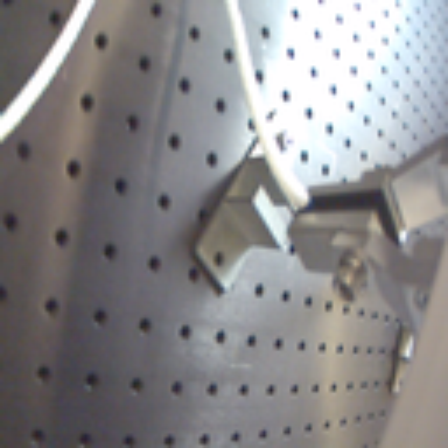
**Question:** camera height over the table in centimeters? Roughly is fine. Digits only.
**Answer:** 17

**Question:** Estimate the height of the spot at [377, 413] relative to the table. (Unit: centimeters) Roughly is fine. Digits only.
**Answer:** 0

